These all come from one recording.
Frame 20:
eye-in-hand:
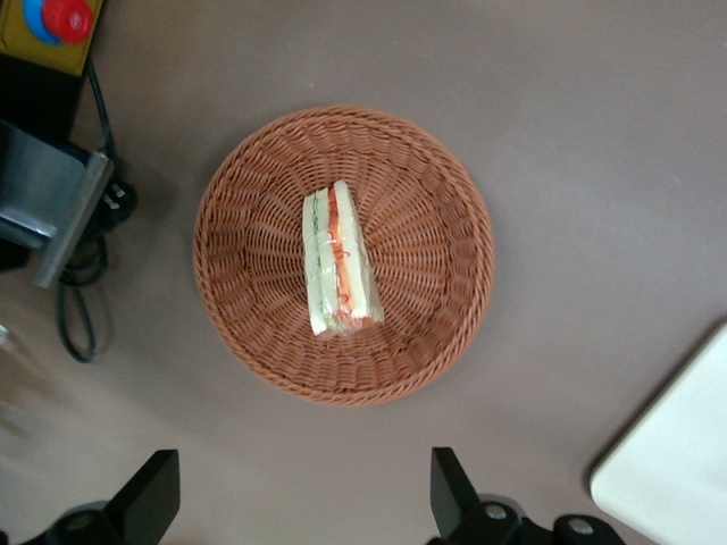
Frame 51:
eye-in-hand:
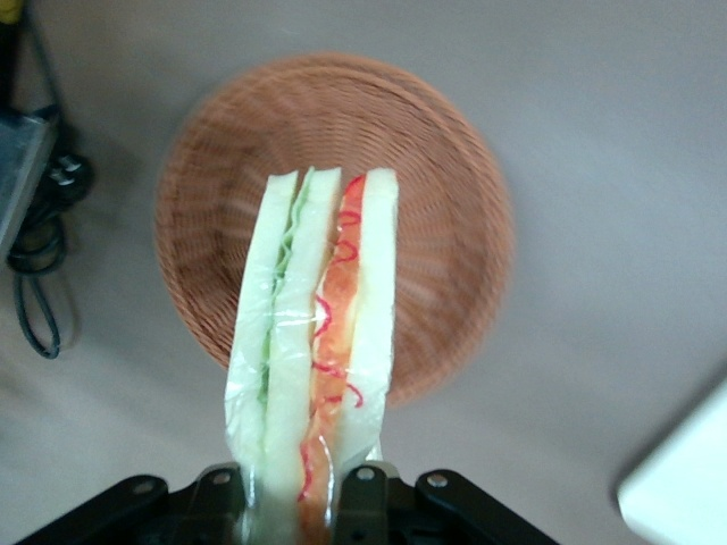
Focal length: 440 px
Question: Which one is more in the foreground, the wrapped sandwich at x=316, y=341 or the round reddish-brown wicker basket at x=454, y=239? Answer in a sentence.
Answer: The wrapped sandwich at x=316, y=341 and the round reddish-brown wicker basket at x=454, y=239 differ in depth, and the closer of them is the wrapped sandwich.

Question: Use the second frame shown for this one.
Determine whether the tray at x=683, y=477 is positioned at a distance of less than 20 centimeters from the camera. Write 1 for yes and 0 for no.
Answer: 0

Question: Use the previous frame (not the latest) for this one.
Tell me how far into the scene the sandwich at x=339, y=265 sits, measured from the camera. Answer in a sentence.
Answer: As far as I can tell, the sandwich at x=339, y=265 is 37.1 centimeters from the camera.

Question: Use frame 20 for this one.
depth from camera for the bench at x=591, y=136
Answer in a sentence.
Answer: Along the camera's viewing axis, the bench at x=591, y=136 is 42.2 centimeters out.

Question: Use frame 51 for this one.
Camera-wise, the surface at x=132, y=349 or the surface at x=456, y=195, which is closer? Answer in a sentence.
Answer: Comparing the surface at x=132, y=349 and the surface at x=456, y=195, the smaller distance from the camera belongs to the surface at x=456, y=195.

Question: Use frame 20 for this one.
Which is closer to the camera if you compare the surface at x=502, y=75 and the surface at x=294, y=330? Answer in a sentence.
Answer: Between the surface at x=502, y=75 and the surface at x=294, y=330, the one closer to the camera is the surface at x=502, y=75.

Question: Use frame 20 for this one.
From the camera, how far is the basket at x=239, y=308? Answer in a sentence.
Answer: The photo places the basket at x=239, y=308 at a depth of 46.6 centimeters.

